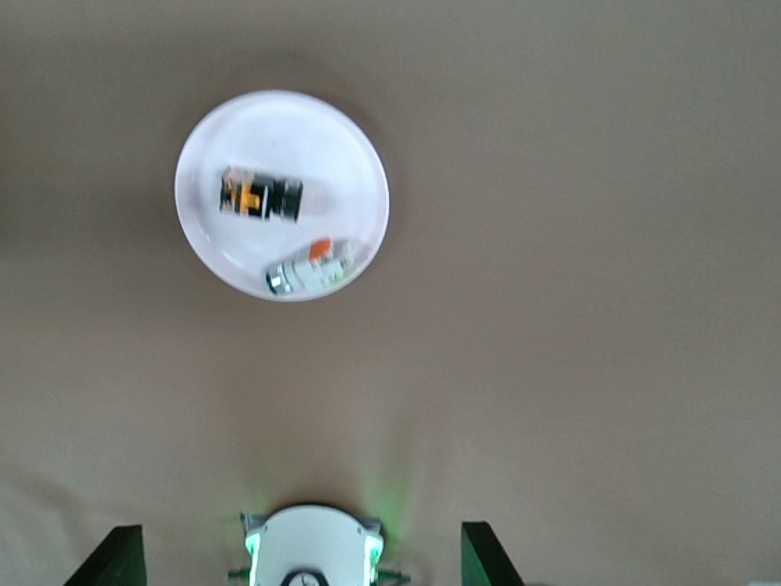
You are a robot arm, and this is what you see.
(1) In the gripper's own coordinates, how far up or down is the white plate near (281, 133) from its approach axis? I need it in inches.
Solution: 7.6 up
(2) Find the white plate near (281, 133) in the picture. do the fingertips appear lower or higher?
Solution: Lower.
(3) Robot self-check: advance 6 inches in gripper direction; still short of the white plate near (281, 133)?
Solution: Yes.
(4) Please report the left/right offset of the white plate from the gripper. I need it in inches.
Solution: 1.3 to the left
